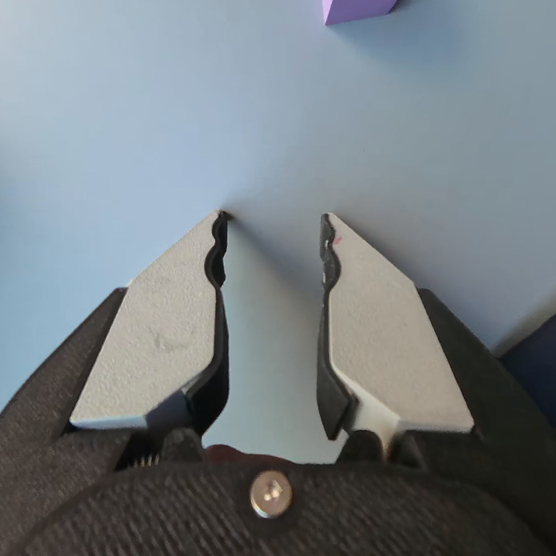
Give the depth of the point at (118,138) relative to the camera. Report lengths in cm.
The depth is 14.3 centimeters.
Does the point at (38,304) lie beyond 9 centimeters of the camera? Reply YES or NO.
YES
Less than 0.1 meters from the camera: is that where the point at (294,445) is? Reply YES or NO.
NO
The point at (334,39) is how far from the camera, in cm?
The point at (334,39) sits about 13.3 centimeters away.
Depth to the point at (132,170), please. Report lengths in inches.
5.8 inches.
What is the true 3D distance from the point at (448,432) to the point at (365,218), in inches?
That's roughly 4.1 inches.
